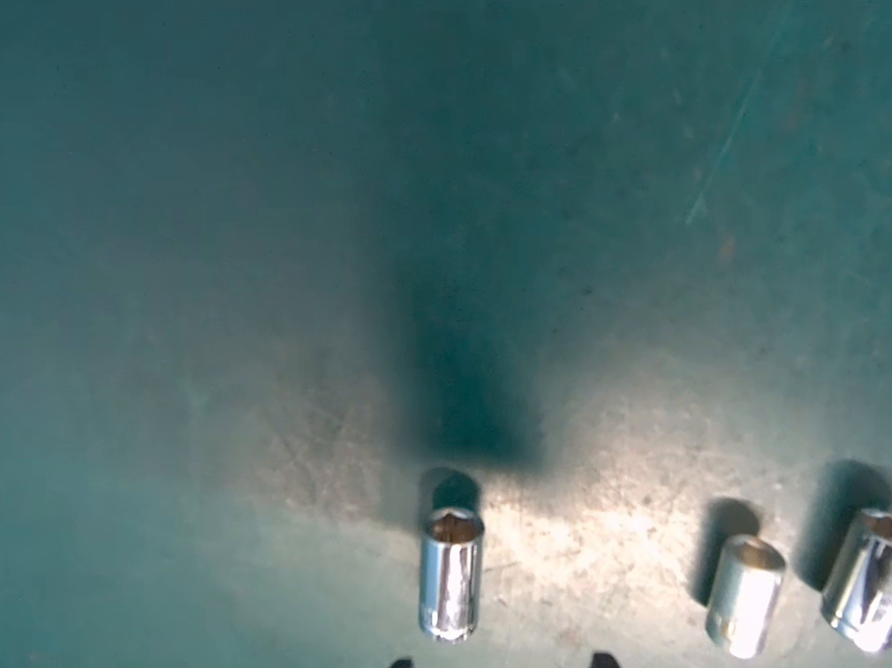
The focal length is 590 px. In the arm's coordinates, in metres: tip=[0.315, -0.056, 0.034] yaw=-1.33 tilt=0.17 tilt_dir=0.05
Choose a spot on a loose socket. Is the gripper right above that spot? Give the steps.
Loose socket: pixel (449, 576)
Spot straight below the gripper: (502, 547)
Gap right in the image ≈ -0.010 m
Gap up in the image ≈ 0.002 m
Image right, in the arm's axes = (cos(yaw), sin(yaw)) = (cos(-1.33), sin(-1.33)) = (0.238, -0.971)
Image up, in the arm's axes = (-sin(yaw), cos(yaw)) = (0.971, 0.238)
Move = gap right · image right + gap up · image up = -0.010 · (0.238, -0.971) + 0.002 · (0.971, 0.238) = (0.000, 0.010) m
Goal = tip + move = (0.315, -0.056) + (0.000, 0.010) = (0.315, -0.046) m
Length of the move = √(0.000² + 0.010²) = 0.010 m
Lined up (within 0.02 m)? 0.010 < 0.02, so yes
